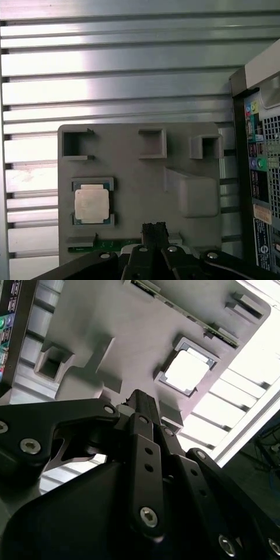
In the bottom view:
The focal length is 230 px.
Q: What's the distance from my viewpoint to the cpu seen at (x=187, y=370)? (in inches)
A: Somewhere near 11.2 in.
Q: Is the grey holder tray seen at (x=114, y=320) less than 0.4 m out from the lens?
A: yes
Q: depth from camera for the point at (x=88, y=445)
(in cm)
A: I'd estimate 11.0 cm.
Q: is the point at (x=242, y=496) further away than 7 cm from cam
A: yes
